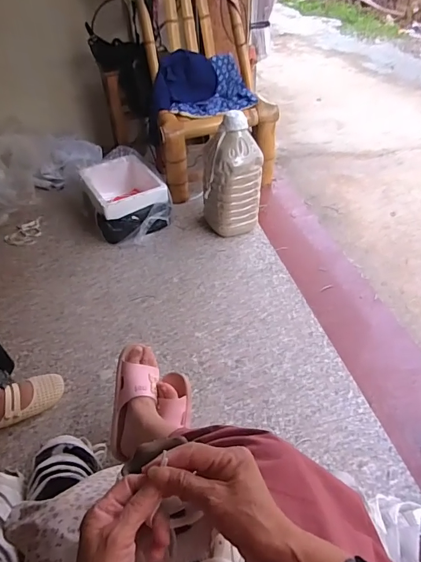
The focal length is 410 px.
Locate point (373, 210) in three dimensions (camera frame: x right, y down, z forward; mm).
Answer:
(663, -283, 1717)

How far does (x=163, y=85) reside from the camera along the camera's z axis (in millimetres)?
1619

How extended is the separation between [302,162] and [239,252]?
0.753m

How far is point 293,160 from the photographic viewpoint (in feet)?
6.453

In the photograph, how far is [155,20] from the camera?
177.1cm

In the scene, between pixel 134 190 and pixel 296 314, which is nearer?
pixel 296 314

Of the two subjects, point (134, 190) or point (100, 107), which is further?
point (100, 107)

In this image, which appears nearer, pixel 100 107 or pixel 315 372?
pixel 315 372

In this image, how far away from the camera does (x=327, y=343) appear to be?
111.3 centimetres

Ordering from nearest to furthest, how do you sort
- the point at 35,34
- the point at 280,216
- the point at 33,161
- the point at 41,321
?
the point at 41,321
the point at 280,216
the point at 33,161
the point at 35,34

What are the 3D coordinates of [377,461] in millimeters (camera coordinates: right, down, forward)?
(363, 396, 868)

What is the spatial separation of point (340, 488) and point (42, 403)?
729 mm

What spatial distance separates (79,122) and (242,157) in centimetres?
114.1

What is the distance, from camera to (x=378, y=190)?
1.861 m

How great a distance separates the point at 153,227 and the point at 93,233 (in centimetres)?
23.1

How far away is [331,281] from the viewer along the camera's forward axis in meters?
1.291

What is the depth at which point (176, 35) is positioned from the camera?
1.671m

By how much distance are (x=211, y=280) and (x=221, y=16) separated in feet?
3.538

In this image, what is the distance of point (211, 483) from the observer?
333 mm

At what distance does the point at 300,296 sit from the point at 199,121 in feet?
2.595

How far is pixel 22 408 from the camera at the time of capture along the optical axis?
93.2 cm

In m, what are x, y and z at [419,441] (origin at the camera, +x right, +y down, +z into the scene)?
(0.475, 0.368, 0.915)

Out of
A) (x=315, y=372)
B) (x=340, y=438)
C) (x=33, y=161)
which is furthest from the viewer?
(x=33, y=161)
